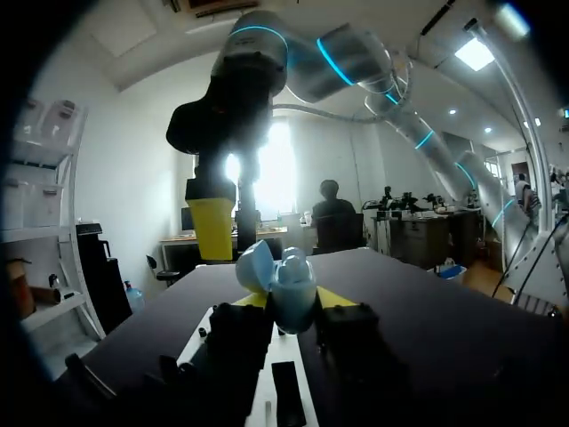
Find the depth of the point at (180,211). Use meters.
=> 2.58
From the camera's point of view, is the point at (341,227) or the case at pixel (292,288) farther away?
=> point at (341,227)
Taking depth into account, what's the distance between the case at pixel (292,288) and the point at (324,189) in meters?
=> 1.71
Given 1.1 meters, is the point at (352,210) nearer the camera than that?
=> no
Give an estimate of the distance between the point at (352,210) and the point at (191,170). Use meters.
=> 2.46
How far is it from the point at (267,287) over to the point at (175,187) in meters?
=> 3.05
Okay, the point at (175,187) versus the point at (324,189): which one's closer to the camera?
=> point at (324,189)
